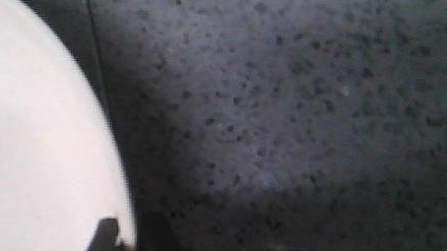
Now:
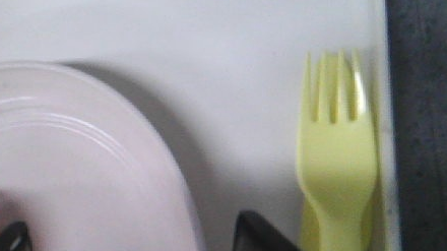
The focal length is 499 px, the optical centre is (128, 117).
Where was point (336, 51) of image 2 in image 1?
out of view
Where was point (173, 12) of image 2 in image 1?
out of view
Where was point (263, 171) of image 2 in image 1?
out of view
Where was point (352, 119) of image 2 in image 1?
out of view
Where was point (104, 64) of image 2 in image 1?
out of view
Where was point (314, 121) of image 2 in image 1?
out of view
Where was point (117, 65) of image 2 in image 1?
out of view
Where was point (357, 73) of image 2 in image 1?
out of view
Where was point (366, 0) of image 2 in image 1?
out of view
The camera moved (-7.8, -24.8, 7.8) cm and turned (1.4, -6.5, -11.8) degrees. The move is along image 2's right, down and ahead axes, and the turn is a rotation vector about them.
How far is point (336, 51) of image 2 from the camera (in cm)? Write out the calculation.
Match in image 1: out of view, so can't triangulate
Depth ≈ 17.6 cm
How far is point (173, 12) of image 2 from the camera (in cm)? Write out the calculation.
Match in image 1: out of view, so can't triangulate
Depth ≈ 21.9 cm
